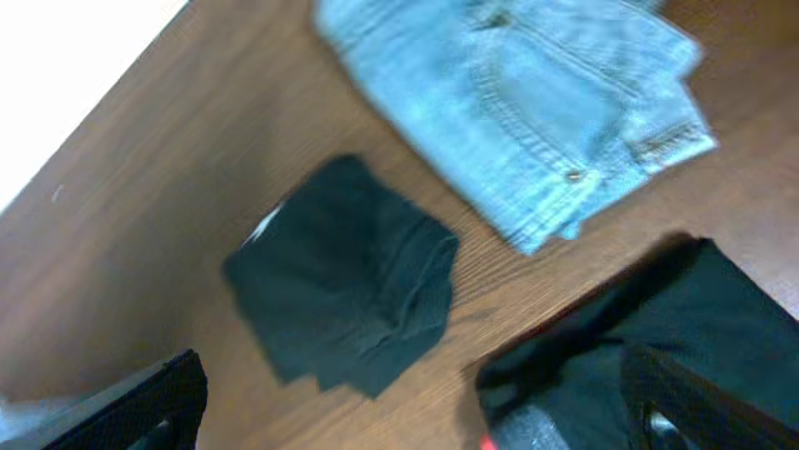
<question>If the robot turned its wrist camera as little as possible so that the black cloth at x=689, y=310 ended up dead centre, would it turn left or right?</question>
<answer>right</answer>
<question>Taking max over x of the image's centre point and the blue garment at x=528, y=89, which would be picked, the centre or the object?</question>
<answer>the object</answer>
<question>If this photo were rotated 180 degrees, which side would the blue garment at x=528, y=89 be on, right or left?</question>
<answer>left</answer>
